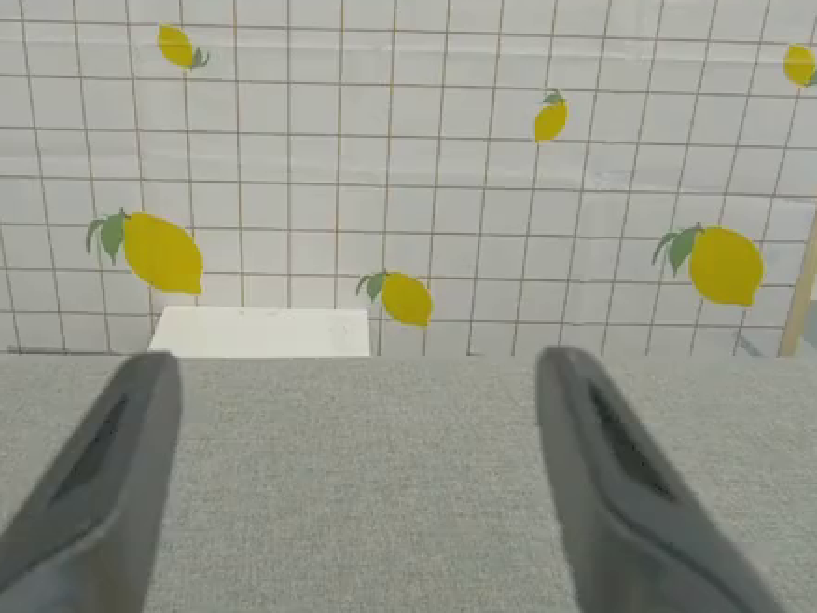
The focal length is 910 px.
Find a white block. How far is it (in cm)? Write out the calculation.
Position in the image: (262, 332)
Endpoints: (153, 332), (368, 332)
Apparent size = 368 − 153 = 215 px
Physical size ≈ 21.8 cm
Distance = focal length × physical size / apparent size = 910 × 21.8 / 215 = 92.3 cm
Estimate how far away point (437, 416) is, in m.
0.40
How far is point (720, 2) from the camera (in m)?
0.83
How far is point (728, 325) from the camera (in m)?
0.98
